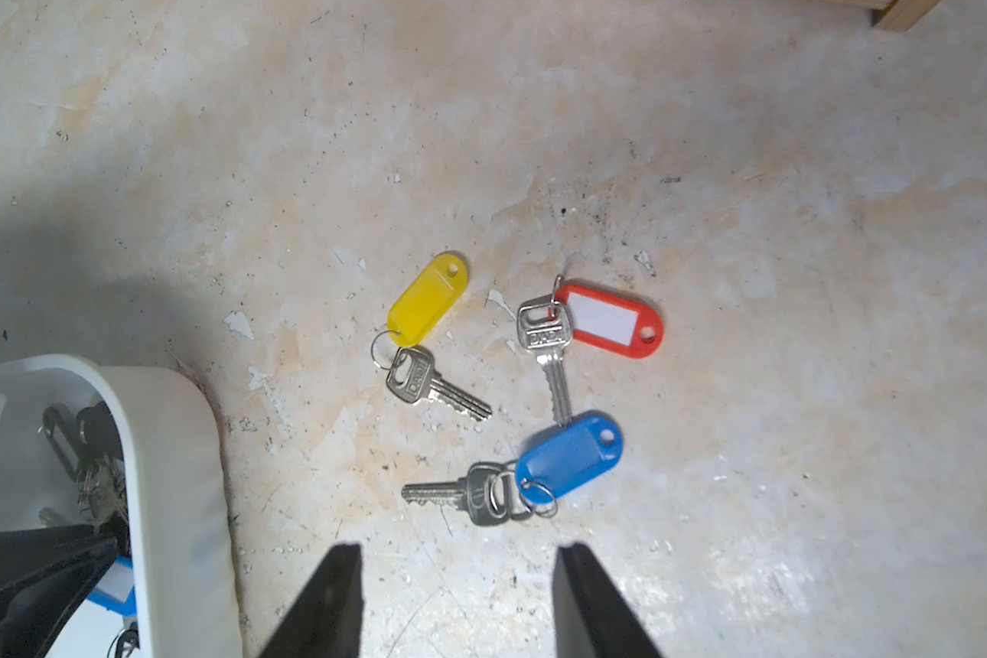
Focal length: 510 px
How much farther forward along the gripper's pointing direction is the blue-tagged key located at (568, 456) than the fingertips, in centimetres? Leave out the unit.
10.5
How far to the side of the end effector does the red-tagged key located at (607, 320) lie, in centimetres?
right 7.2
Give the lateral move that would center the gripper on the blue-tagged key located at (568, 456). Report lengths in centimetres.
right 5.5
If the hand keeps moving straight where it points, how far until the fingertips are level with the yellow-tagged key located at (428, 298), in centimetres? Leave out the unit.
15.4
Along the line the hand is pointing, how far ahead of the fingertips does the red-tagged key located at (607, 320) lie, in centimetres? Leave out the unit.
12.9
How far apart sideways are the gripper tips and the yellow-tagged key located at (428, 298), and in what direction, in centimetres?
left 0.6
